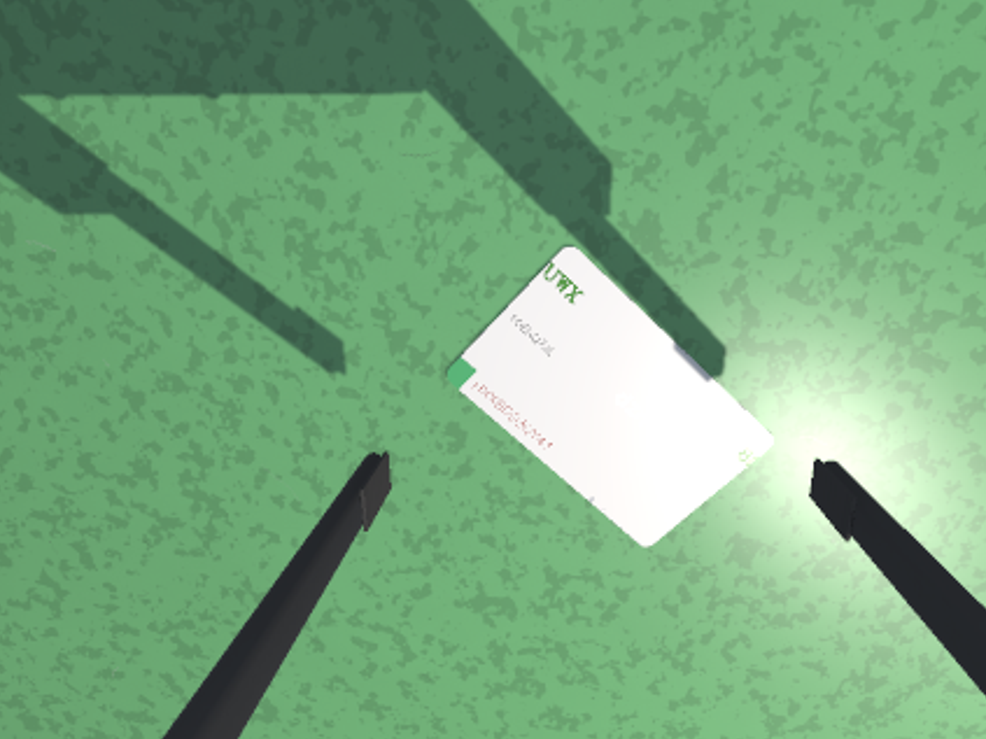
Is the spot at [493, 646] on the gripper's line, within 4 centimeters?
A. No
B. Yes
A. No
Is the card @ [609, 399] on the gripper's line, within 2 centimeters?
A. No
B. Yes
B. Yes
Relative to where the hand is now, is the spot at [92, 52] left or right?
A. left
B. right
A. left
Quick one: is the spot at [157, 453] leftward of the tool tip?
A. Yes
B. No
A. Yes
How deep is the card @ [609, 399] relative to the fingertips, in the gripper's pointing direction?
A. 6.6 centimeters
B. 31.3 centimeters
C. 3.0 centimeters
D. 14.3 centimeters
C. 3.0 centimeters
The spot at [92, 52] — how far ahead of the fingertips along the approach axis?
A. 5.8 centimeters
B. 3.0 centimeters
B. 3.0 centimeters
